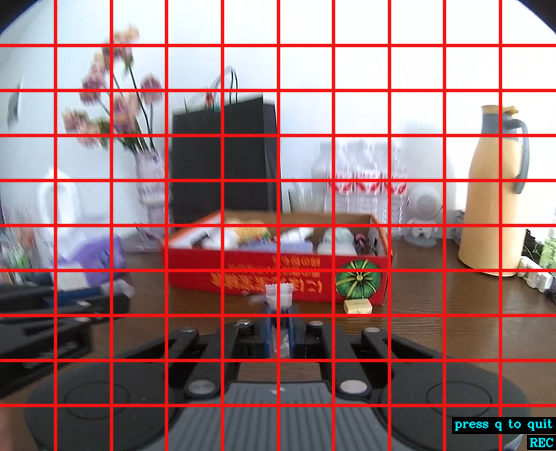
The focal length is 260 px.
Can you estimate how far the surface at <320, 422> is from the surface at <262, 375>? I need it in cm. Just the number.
19.6

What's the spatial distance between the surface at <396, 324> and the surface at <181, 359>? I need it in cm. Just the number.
27.0

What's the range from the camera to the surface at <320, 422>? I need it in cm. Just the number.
4.4

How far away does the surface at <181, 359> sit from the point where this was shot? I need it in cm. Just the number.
7.1

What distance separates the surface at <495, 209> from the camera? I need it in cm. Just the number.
32.5

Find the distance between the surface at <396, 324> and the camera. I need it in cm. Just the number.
27.5

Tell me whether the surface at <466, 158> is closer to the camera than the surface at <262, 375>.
Nope.

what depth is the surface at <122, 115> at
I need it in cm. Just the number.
46.5

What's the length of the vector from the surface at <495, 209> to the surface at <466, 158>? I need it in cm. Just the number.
23.8

